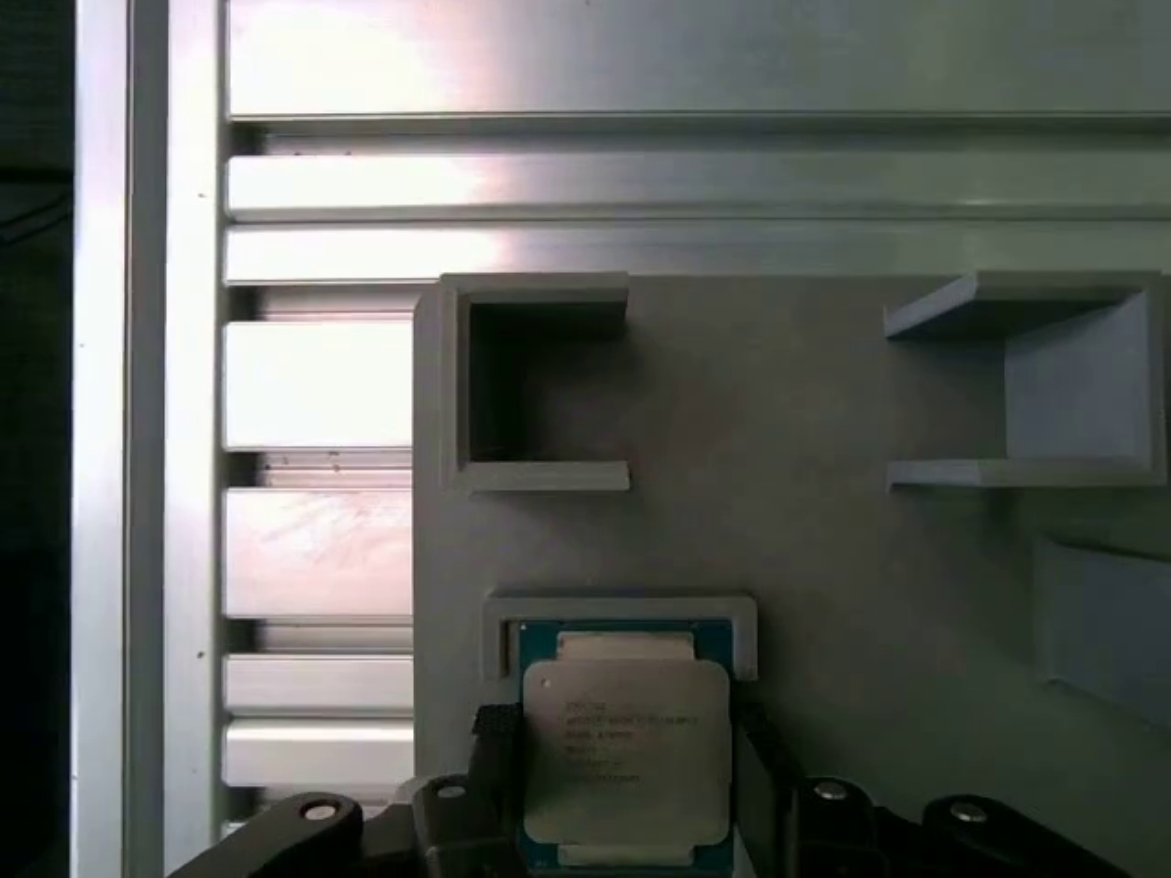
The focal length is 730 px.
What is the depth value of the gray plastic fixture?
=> 0.138 m.
